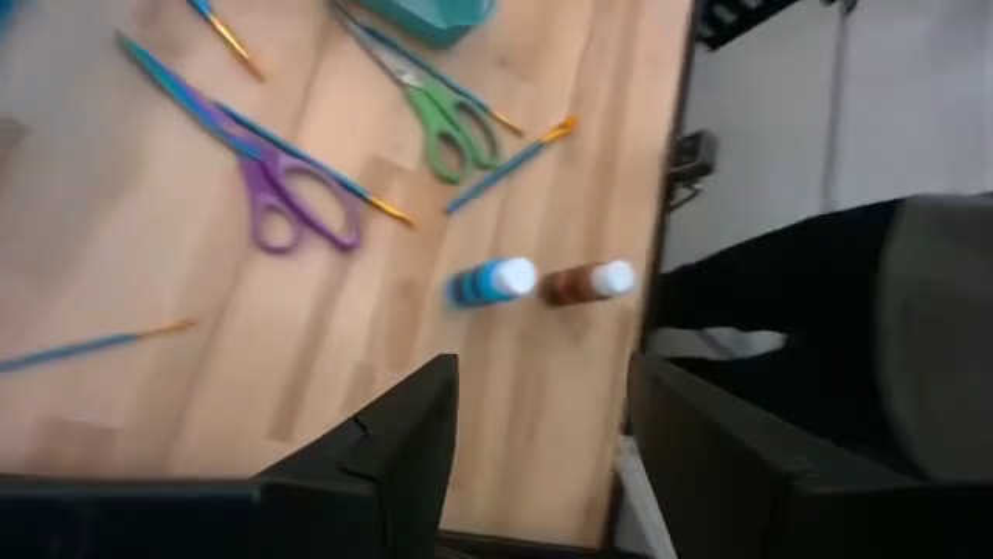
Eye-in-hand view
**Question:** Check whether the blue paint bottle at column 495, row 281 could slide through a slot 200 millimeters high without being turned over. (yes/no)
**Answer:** yes

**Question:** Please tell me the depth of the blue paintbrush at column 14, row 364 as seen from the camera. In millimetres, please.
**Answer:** 300 millimeters

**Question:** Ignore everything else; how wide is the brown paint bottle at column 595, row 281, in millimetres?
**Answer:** 32 millimeters

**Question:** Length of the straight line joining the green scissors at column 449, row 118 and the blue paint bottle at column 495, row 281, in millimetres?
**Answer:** 174 millimeters

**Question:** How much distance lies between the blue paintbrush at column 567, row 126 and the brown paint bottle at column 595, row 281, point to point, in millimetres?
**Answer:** 194 millimeters

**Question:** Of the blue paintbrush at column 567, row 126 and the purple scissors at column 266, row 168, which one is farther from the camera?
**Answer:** the blue paintbrush

